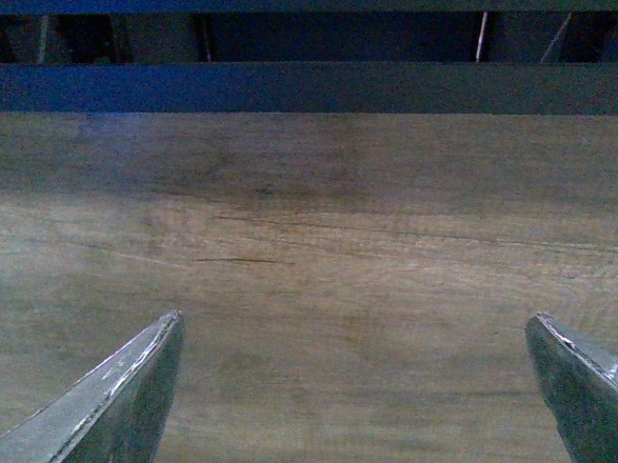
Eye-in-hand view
**Question:** Tell me whether the spot at pixel (242, 247) is closer to the camera than the spot at pixel (523, 141). Return a boolean.
**Answer:** false

**Question:** Camera distance of the spot at pixel (380, 388)? In metres, please. Answer in a sentence.
**Answer:** The z-distance from the camera to the spot at pixel (380, 388) is 0.366m.

**Question:** Camera distance of the spot at pixel (387, 125)? In metres, please. Answer in a sentence.
**Answer:** Relative to the camera, the spot at pixel (387, 125) sits at a depth of 0.253m.

**Question:** Which is the closer of the two, the spot at pixel (70, 167) or the spot at pixel (318, 457)? Answer in a sentence.
**Answer:** Of the spot at pixel (70, 167) and the spot at pixel (318, 457), the one in front from the camera's view is the spot at pixel (70, 167).

**Question:** I'd like the distance from the camera to the spot at pixel (299, 326). In metres, please. Answer in a sentence.
**Answer:** The depth of the spot at pixel (299, 326) is 0.337m.

**Question:** How far apart, point to point, are the spot at pixel (387, 125) and the spot at pixel (70, 167)? In metres, please. Answer in a sentence.
**Answer:** The spot at pixel (387, 125) and the spot at pixel (70, 167) are 0.214m apart.

